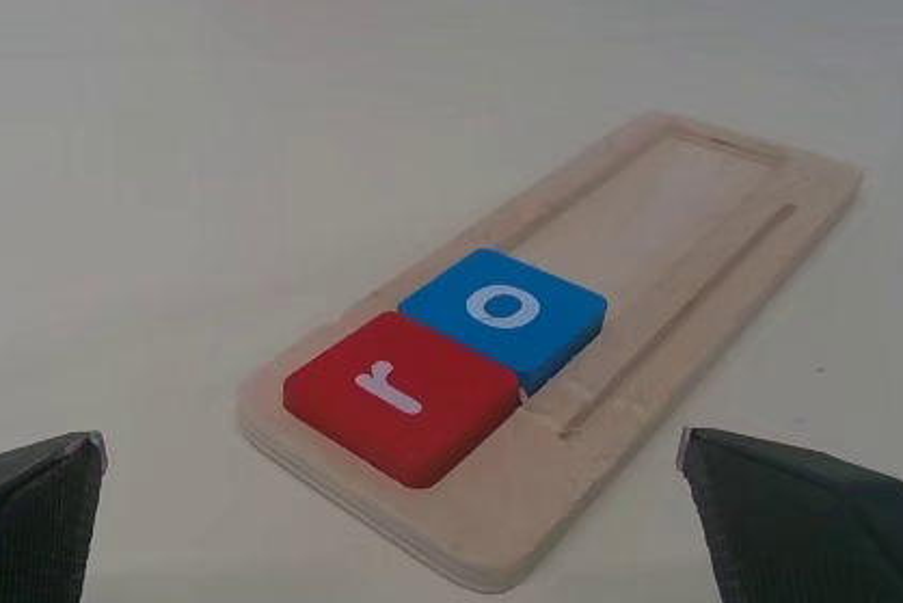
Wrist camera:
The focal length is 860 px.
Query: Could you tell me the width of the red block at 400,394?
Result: Approximately 3.4 centimetres.
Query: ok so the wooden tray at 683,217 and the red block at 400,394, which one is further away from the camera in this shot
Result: The wooden tray.
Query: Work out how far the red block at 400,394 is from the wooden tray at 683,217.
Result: Approximately 10.4 centimetres.
